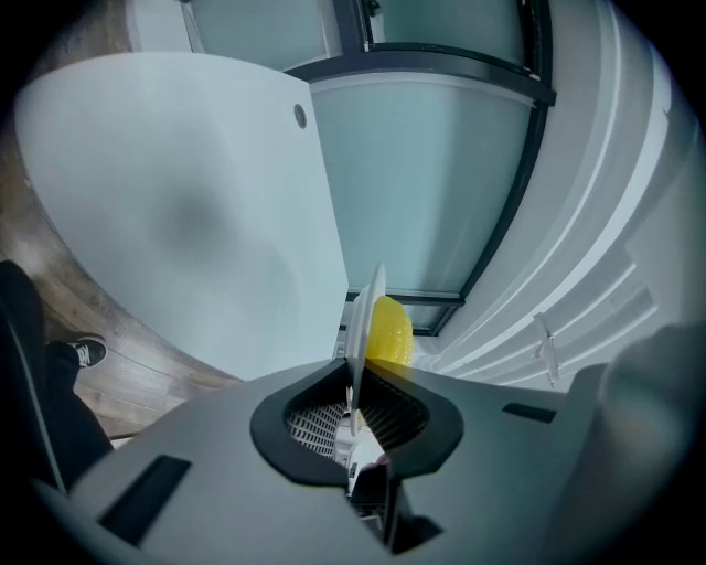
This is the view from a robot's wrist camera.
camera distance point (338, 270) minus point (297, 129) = 415 mm.
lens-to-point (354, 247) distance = 1204 mm.
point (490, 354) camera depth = 1151 mm.
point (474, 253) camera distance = 1054 mm.
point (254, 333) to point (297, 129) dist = 453 mm.
